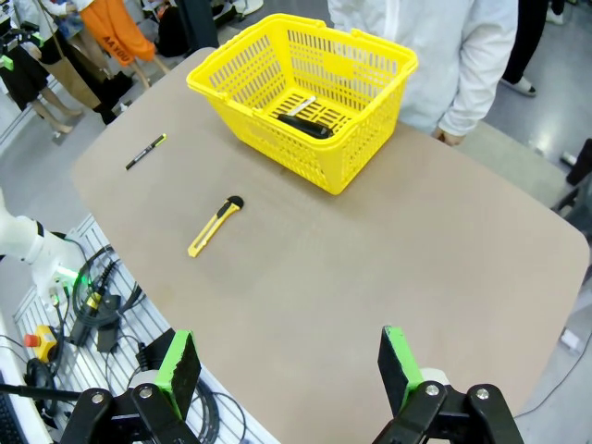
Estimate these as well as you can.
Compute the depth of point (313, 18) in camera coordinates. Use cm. About 246.5 cm
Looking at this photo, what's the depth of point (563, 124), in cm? About 161.6 cm
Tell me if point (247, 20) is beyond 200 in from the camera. No
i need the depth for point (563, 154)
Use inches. About 59.2 in
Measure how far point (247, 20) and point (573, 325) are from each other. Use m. About 3.265 m
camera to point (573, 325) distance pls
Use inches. About 43.4 in
